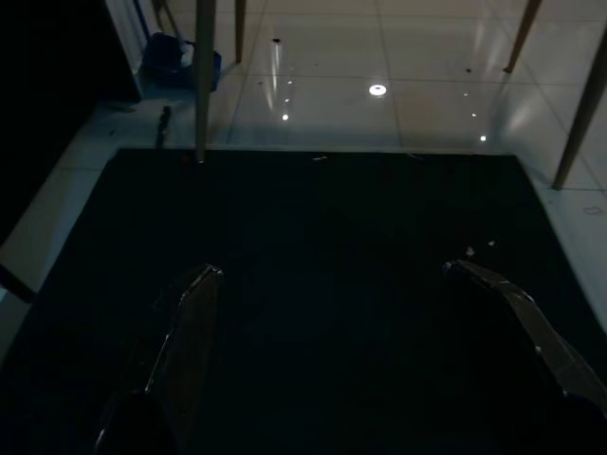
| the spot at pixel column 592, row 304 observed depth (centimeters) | 93 |
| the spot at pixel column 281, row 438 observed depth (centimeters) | 77 |
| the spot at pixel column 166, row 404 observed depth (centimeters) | 7 |
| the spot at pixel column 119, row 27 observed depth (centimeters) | 126 |
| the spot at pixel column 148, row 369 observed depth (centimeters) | 7 |
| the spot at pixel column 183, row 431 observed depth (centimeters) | 8 |
